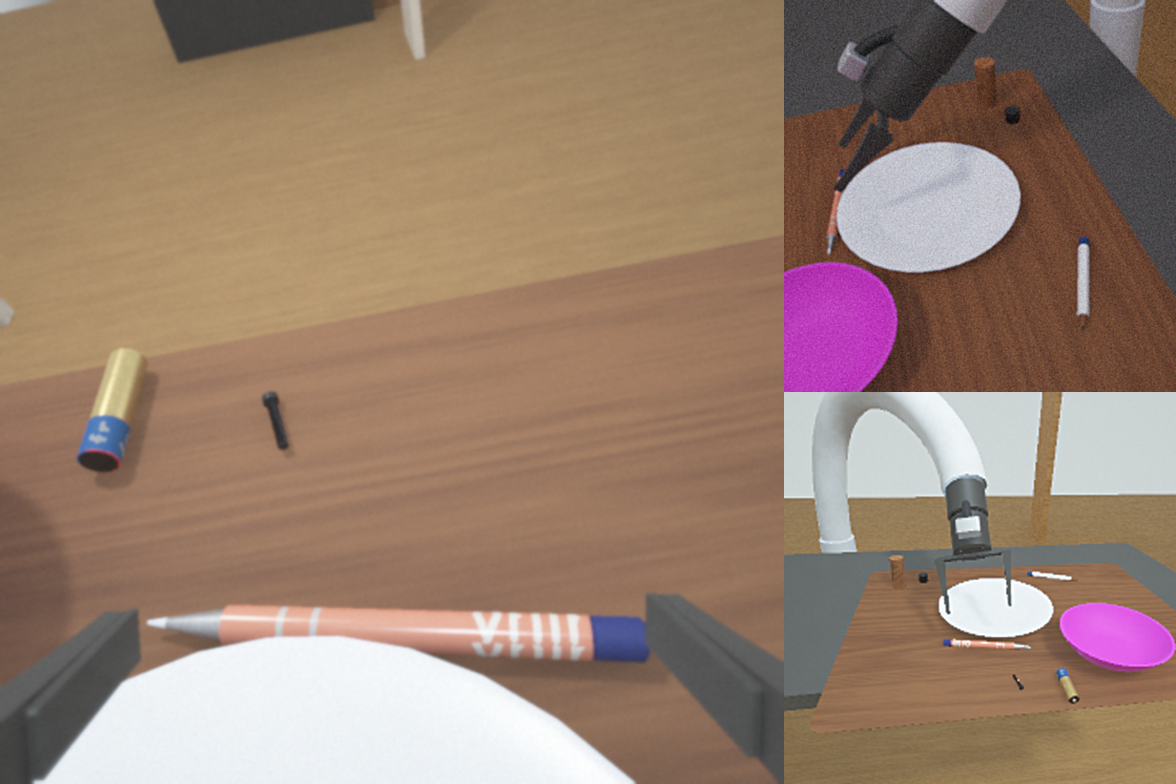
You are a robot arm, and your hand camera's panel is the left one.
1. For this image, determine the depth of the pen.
~5.8 inches
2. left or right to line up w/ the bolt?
left
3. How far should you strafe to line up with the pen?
0.4 inches right
